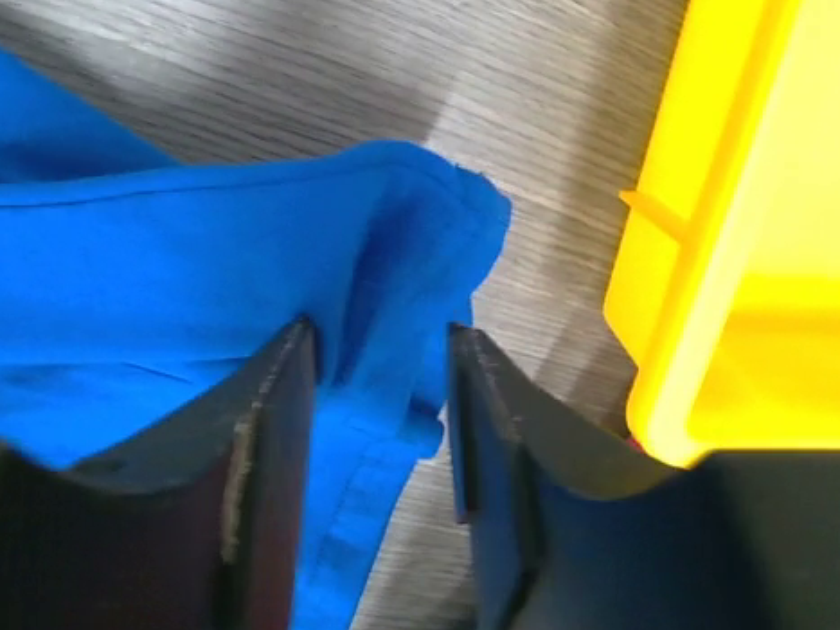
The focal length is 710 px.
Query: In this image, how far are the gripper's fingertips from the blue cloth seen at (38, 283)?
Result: 7.7 cm.
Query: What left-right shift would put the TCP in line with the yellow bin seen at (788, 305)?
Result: 14.3 cm right.
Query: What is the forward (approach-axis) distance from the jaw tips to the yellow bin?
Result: 6.6 cm.
